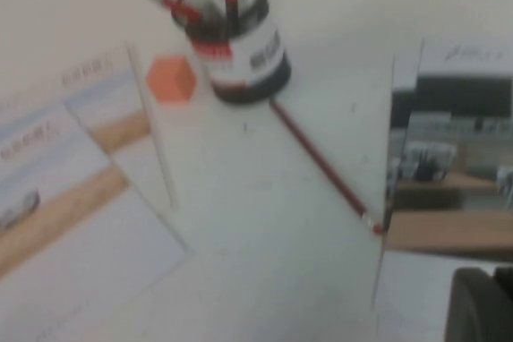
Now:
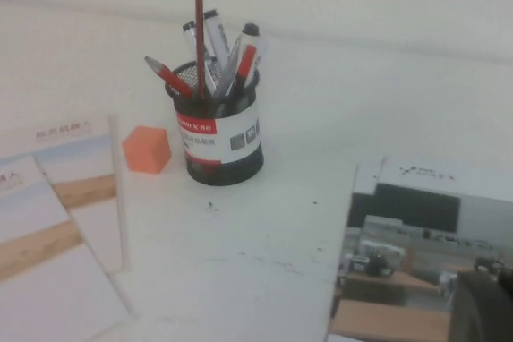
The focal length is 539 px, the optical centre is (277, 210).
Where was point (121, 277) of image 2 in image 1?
[171, 218]
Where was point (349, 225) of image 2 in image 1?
[392, 127]
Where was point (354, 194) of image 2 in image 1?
[393, 91]
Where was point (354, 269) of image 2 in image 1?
[403, 177]
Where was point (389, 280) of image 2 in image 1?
[441, 185]
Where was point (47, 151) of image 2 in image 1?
[75, 95]
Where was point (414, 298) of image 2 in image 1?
[471, 199]
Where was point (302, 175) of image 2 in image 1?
[336, 79]
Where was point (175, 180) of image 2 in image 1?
[205, 106]
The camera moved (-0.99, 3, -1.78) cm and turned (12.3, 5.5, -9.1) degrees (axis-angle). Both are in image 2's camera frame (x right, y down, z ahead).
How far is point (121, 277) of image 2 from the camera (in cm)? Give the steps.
In image 1: (171, 218)
Lens distortion: small
With the camera's turn undone = (171, 218) rotated by (-12.3, -5.5, 9.1) degrees = (103, 315)
Disparity in y = 315 - 277 = 38 px
Pixels from centre = 315 - 210 = 105 px
Depth = (focal length * move down - pixels from centre * move ahead) / disparity = (539 * 3 - 105 * (-1.78)) / 38 = (1617 - (-186.9)) / 38 = 1803.9 / 38 = 47.5 cm
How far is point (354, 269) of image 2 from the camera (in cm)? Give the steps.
In image 1: (403, 177)
Lens distortion: small
With the camera's turn undone = (403, 177) rotated by (-12.3, -5.5, 9.1) degrees = (345, 309)
Disparity in y = 309 - 269 = 40 px
Pixels from centre = 309 - 210 = 99 px
Depth = (focal length * move down - pixels from centre * move ahead) / disparity = (539 * 3 - 99 * (-1.78)) / 40 = (1617 - (-176.22)) / 40 = 1793.22 / 40 = 44.8 cm
